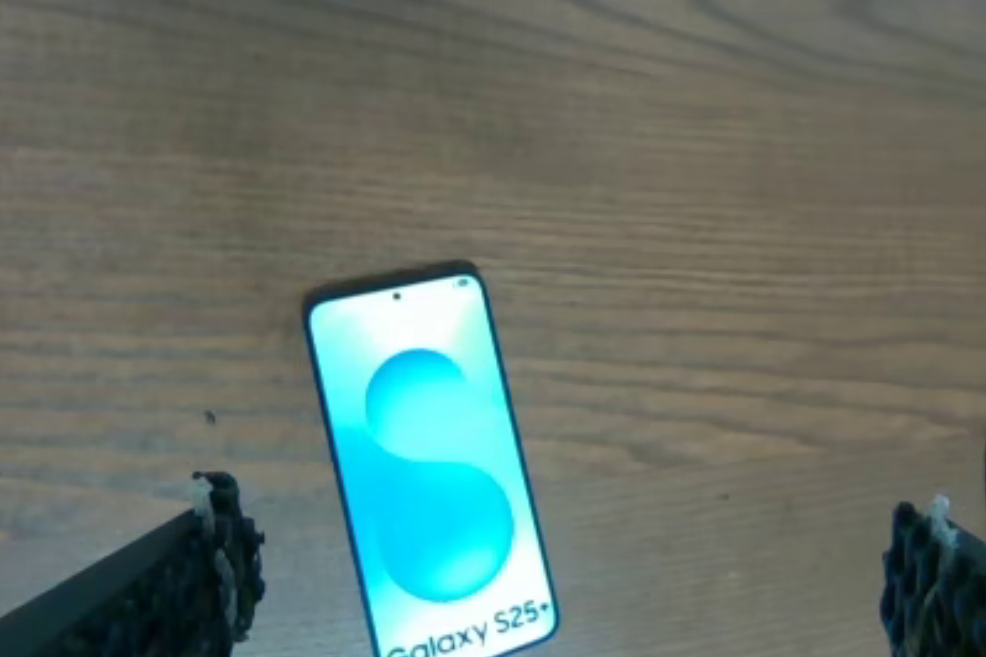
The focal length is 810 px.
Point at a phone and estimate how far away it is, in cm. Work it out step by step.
Position in the image: (404, 347)
Edges: (341, 492), (522, 452)
Size in the image = √((522 − 341)² + (492 − 452)²) = 185 px
Real size ≈ 7.4 cm
Depth = focal length × real size / size in the image = 810 × 7.4 / 185 = 32.4 cm
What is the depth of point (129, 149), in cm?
30.8
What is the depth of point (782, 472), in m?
0.394
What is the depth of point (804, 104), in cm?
43.5
